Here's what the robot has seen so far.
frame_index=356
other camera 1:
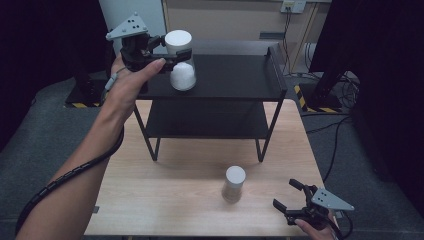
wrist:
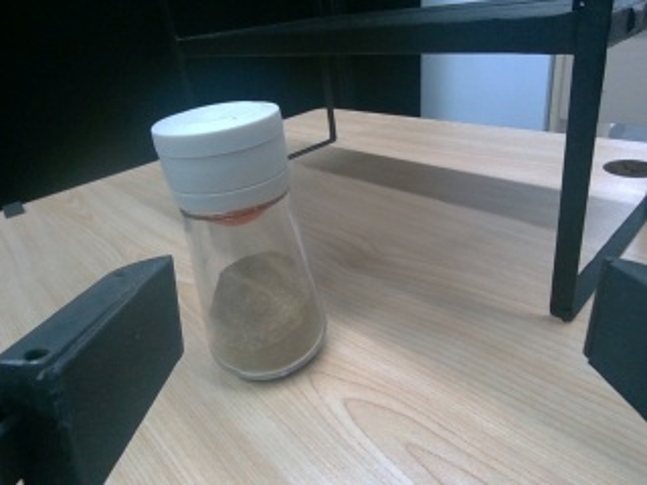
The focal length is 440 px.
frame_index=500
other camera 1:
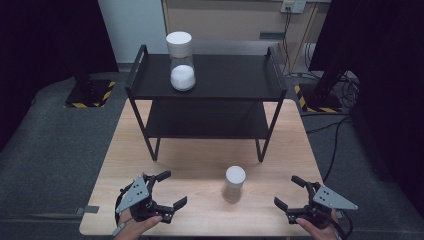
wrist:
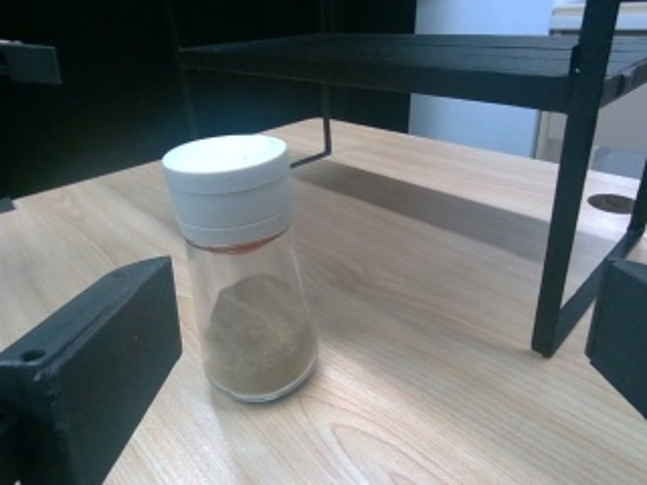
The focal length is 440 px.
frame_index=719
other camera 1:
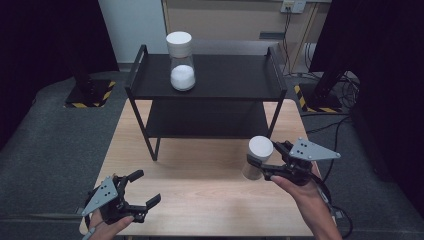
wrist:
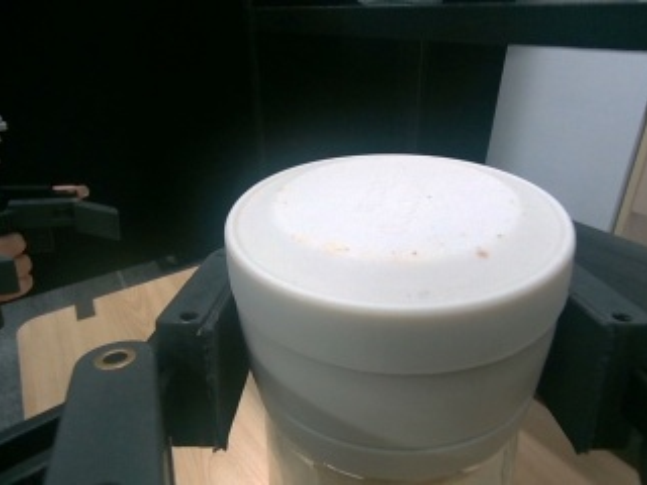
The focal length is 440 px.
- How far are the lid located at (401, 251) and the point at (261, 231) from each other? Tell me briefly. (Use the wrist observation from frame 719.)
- It comes to 2.1 cm.
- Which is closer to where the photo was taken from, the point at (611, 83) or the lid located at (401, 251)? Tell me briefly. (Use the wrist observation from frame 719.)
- The lid located at (401, 251).
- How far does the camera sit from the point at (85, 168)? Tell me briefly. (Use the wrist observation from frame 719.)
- Around 125.2 cm.
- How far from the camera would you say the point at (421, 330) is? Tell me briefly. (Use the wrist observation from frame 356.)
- Close to 25.9 cm.
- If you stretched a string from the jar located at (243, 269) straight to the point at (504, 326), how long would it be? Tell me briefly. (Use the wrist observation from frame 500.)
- 18.2 cm or so.
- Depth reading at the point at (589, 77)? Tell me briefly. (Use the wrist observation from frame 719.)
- 136.4 cm.
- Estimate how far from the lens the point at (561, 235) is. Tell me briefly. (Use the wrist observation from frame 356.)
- I'd estimate 22.1 cm.
